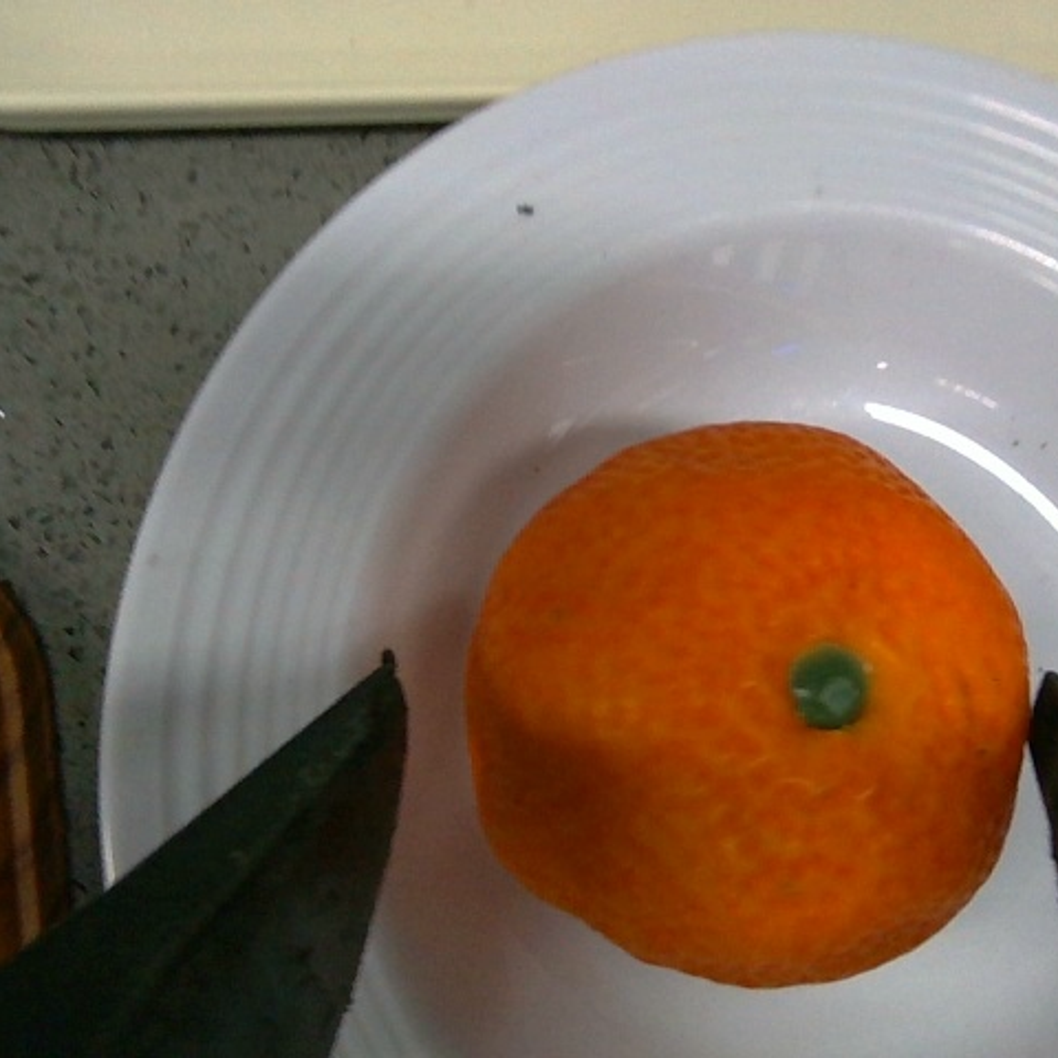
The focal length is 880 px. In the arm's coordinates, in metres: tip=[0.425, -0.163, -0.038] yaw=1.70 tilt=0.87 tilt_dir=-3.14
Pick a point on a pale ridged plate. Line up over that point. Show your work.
Pale ridged plate: pixel (258, 508)
Where the gripper would land: (718, 702)
Error right in the picture ≈ -0.059 m
Error up in the picture ≈ 0.026 m
Picture right, in the arm's axes = (cos(yaw), sin(yaw)) = (cos(1.70), sin(1.70)) = (-0.129, 0.992)
Picture up, in the arm's axes = (-sin(yaw), cos(yaw)) = (-0.992, -0.129)
Move = error right × picture right + error up × picture up = -0.059 × (-0.129, 0.992) + 0.026 × (-0.992, -0.129) = (-0.018, -0.062) m
Target = tip + move = (0.425, -0.163) + (-0.018, -0.062) = (0.407, -0.225) m
Length of the move = √((-0.018)² + (-0.062)²) = 0.065 m
Lined up before moving (within 0.02 m)? 0.065 ≥ 0.02, so no
